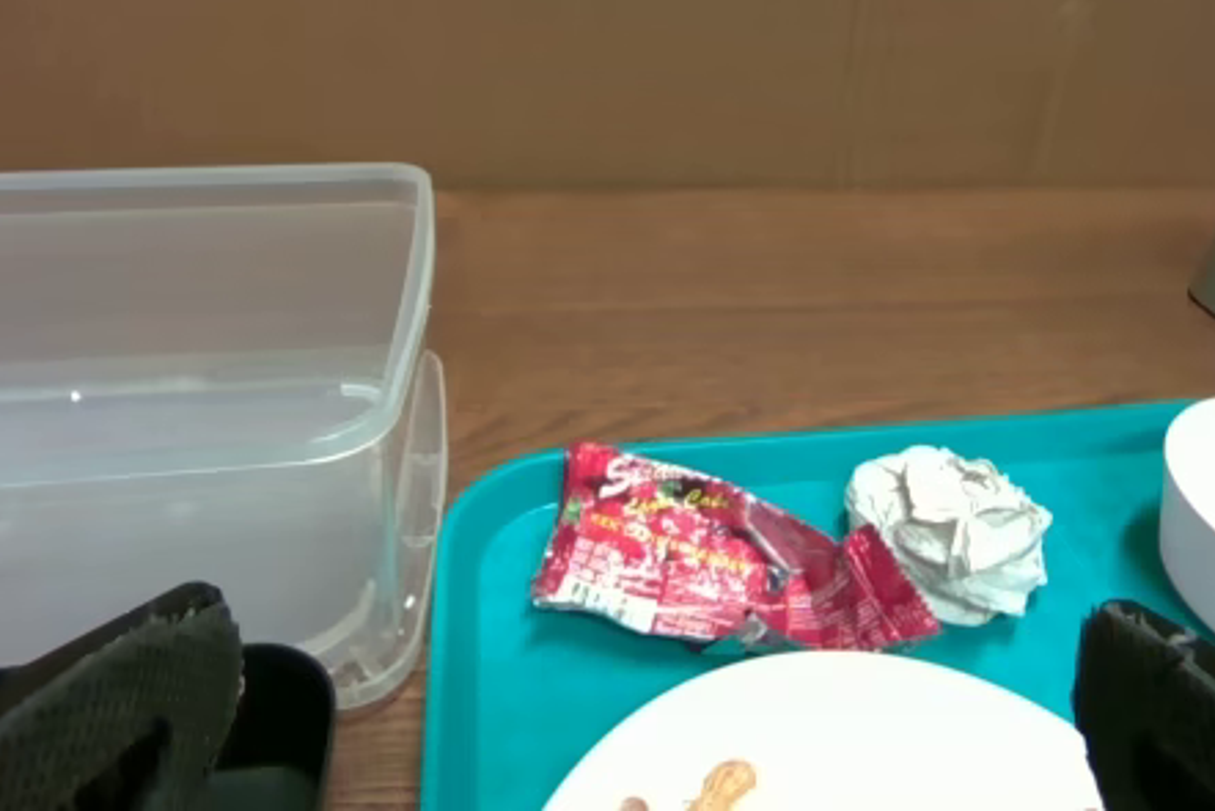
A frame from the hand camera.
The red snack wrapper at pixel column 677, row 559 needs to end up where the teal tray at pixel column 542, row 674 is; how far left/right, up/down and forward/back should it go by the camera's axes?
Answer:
4.3 centimetres left, then 3.1 centimetres down, then 2.3 centimetres back
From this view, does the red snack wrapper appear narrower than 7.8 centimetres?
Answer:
Yep
